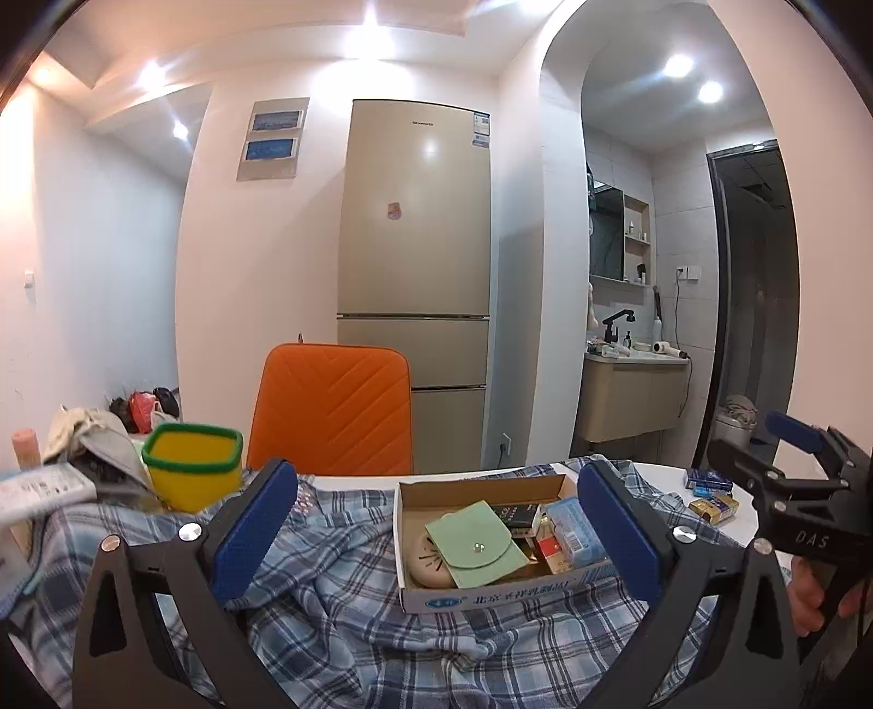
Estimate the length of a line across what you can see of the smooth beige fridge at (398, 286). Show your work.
True size ≈ 50.7 cm
Edge pixels: (338, 285), (488, 288)
Size in the image = √((488 − 338)² + (288 − 285)²) = 150 px
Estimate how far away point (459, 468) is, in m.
1.23
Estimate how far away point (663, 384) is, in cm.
149.3
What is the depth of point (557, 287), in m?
1.28
